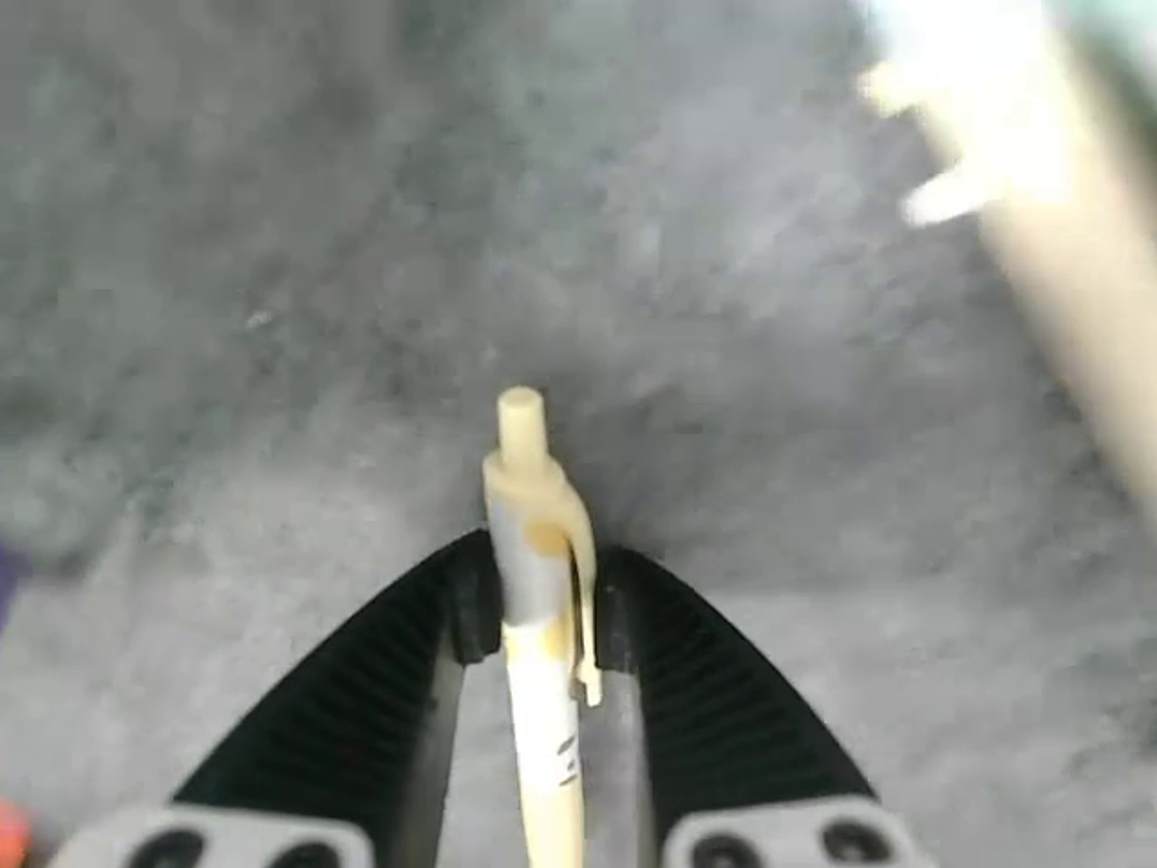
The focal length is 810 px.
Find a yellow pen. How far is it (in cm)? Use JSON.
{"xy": [539, 525], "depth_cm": 11.0}
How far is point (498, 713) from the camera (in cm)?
14.8
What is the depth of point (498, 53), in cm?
8.1
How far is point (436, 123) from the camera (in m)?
0.085
